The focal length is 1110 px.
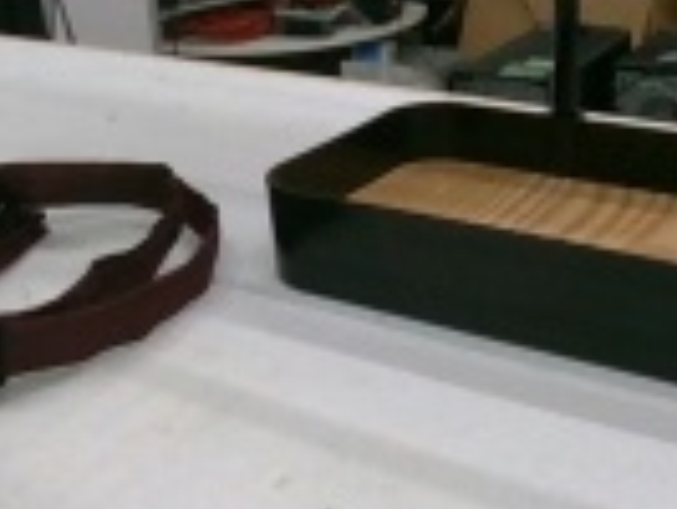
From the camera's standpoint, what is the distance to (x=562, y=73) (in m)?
0.354

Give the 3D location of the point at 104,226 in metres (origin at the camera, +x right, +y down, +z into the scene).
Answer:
(-0.078, -0.009, 0.370)

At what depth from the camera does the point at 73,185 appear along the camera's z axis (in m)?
0.355

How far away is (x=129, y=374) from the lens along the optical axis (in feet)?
0.907

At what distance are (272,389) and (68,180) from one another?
0.125 meters

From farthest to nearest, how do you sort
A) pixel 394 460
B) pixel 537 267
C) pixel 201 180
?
pixel 201 180, pixel 537 267, pixel 394 460

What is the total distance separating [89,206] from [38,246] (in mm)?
38

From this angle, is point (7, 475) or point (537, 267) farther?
point (537, 267)

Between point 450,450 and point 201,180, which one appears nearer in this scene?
point 450,450

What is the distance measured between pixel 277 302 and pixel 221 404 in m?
0.055

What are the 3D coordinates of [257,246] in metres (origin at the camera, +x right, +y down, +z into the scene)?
(-0.025, -0.002, 0.346)

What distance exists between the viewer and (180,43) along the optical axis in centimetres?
297.3

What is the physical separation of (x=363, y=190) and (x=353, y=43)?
101.40 inches

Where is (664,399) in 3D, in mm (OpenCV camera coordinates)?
(75, 33, 253)

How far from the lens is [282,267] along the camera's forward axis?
12.56 inches

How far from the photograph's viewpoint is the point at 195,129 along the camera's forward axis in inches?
18.51

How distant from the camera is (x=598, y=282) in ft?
0.857

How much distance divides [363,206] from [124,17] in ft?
8.306

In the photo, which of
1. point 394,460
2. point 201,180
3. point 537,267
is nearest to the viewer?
point 394,460

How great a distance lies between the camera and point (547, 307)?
0.271m

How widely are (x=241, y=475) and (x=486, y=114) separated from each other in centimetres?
18.3

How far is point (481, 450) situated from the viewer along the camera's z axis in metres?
0.238
